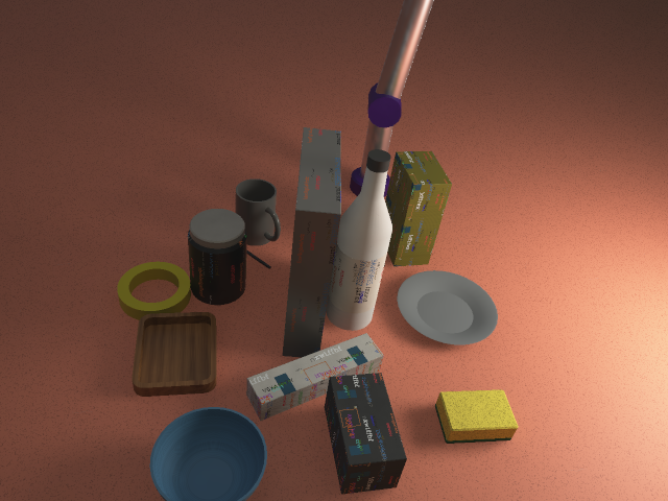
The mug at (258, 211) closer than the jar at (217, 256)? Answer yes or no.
no

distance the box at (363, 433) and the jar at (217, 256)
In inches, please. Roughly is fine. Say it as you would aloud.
thirteen inches

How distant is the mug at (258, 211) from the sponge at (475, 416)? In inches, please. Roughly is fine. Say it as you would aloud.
nineteen inches

